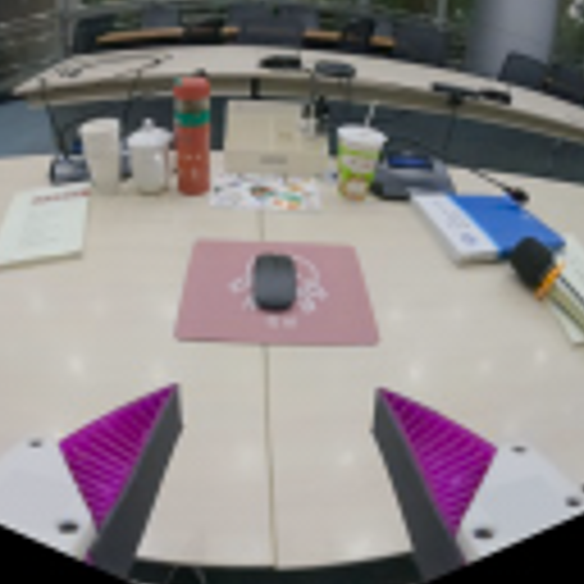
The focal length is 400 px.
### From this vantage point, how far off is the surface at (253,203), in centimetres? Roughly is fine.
73

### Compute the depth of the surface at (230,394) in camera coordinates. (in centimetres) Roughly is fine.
43

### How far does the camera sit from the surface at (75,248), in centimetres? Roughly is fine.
57

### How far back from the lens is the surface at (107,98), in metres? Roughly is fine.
1.62

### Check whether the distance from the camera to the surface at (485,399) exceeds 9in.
yes

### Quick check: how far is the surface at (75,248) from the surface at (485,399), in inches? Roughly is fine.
25

